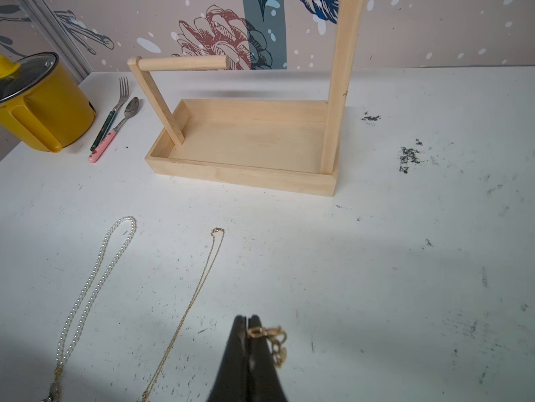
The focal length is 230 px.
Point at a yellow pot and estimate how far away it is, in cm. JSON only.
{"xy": [33, 98], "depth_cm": 41.1}
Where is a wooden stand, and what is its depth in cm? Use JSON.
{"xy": [278, 151], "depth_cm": 37.7}
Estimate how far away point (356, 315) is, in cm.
23.9
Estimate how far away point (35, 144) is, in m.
0.468
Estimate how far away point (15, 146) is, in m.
0.593
